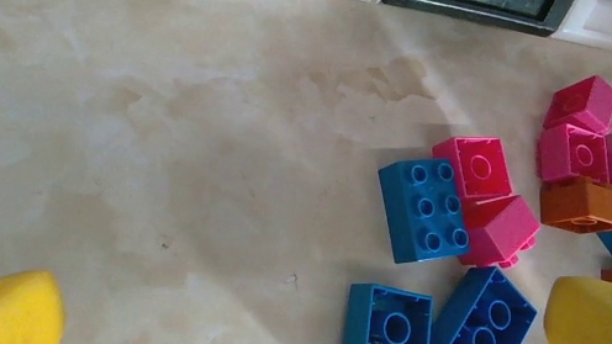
end effector approach offset of the pink lego at x=586, y=105:
192 mm
wrist-cam gripper alignment to the flatter blue brick at x=479, y=328:
right: 80 mm; down: 109 mm
the blue lego at x=389, y=321 distance from fingertips:
135 mm
the pink lego at x=586, y=105 L-R distance from jaws:
right: 167 mm
end effector approach offset of the small blue brick at x=420, y=189:
128 mm
